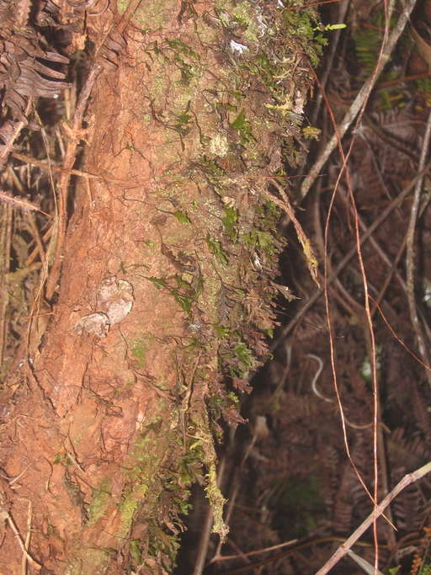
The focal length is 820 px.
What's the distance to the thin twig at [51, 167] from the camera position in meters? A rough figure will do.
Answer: 0.57 metres
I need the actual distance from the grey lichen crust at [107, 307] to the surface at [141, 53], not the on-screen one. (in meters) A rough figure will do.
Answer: 0.16 metres
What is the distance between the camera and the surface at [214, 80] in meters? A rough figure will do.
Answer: 0.52 metres
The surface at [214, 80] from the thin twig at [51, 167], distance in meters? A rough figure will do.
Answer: 0.13 metres
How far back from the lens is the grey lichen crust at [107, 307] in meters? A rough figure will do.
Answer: 0.52 metres
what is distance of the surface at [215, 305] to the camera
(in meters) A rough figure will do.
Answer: 0.53 metres
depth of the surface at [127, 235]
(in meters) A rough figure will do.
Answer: 0.53 metres
